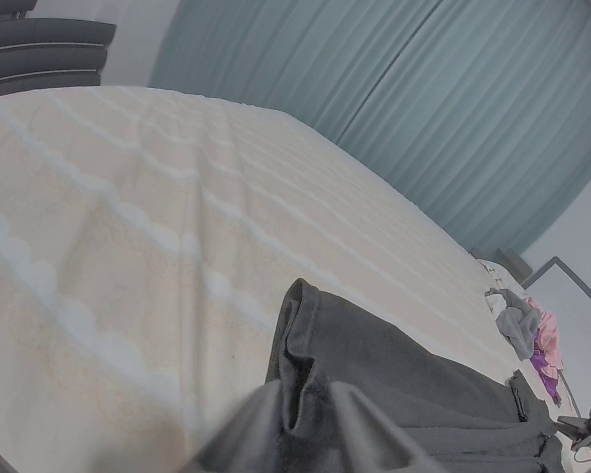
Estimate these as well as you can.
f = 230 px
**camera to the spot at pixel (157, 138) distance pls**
It's roughly 256 millimeters from the lens.

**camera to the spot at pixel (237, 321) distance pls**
It's roughly 128 millimeters from the lens.

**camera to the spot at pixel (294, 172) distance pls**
It's roughly 407 millimeters from the lens.

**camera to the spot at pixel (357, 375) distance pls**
It's roughly 119 millimeters from the lens.

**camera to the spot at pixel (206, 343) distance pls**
It's roughly 106 millimeters from the lens.

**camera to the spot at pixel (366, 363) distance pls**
It's roughly 130 millimeters from the lens.

